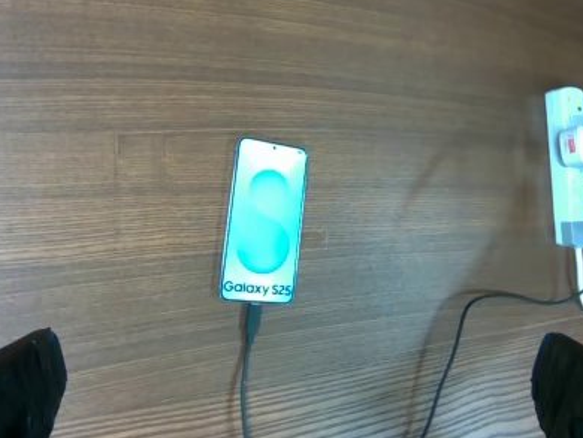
Seen from the camera, the phone lies at a depth of 45 cm.
The real-world width of the phone is close to 7 cm.
In real life, the phone is about 14 cm long.
